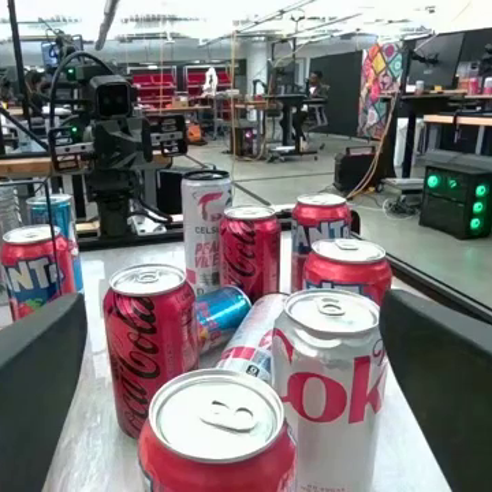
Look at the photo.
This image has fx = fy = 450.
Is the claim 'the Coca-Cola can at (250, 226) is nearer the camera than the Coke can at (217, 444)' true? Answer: no
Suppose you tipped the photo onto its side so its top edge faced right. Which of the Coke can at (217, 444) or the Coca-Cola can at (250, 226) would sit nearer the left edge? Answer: the Coke can
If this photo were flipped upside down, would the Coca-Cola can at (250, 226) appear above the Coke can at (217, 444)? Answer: no
